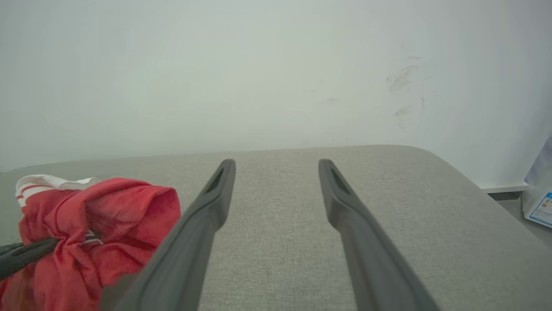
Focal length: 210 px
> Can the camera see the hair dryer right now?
nope
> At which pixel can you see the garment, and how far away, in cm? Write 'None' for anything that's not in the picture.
99,225, 18.8 cm
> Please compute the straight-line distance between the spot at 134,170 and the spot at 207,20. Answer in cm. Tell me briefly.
The spot at 207,20 lies at a distance from the spot at 134,170 of about 39.0 cm.
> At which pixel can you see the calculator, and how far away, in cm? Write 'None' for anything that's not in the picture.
None
